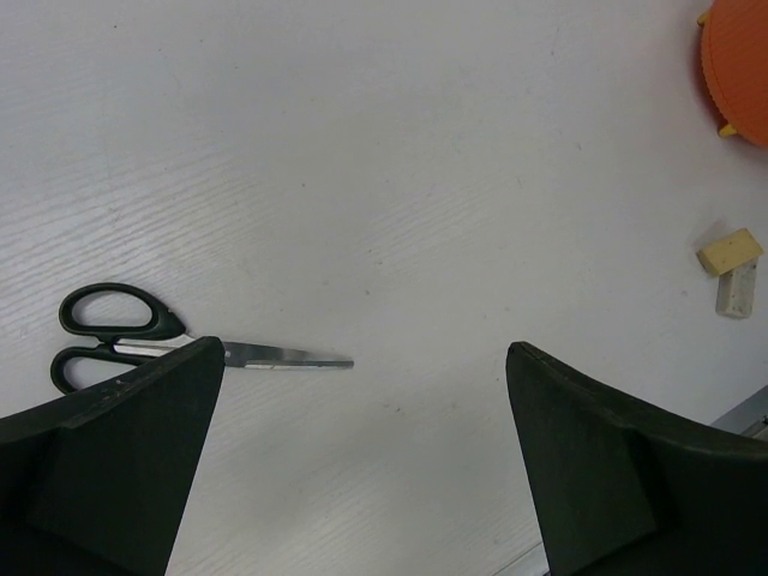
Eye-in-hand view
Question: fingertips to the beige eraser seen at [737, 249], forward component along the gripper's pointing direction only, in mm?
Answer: 150

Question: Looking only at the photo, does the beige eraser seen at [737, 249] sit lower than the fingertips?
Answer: no

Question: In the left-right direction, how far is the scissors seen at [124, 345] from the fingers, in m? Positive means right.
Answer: -0.130

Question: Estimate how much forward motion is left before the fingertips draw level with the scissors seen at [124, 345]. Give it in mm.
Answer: 54

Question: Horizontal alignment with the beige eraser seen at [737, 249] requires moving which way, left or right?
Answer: right

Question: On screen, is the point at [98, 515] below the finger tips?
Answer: yes

